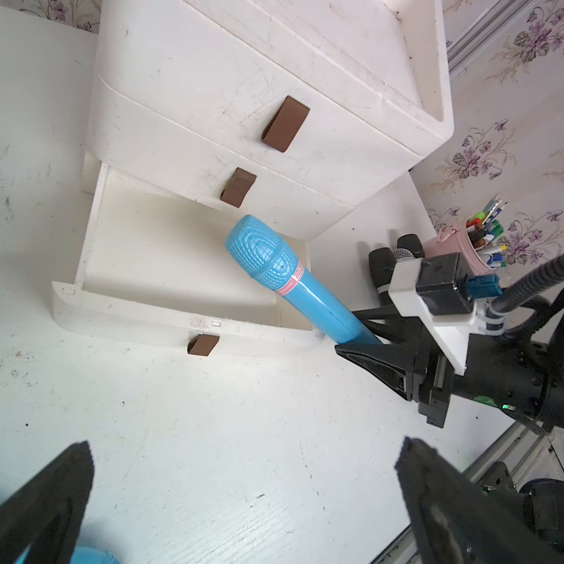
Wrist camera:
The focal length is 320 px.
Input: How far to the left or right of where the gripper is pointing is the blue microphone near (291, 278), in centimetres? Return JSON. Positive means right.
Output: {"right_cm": 3.6}
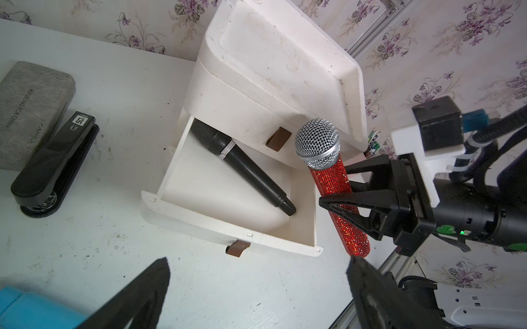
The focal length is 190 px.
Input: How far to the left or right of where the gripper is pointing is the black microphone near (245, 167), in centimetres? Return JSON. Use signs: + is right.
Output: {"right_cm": -2.6}
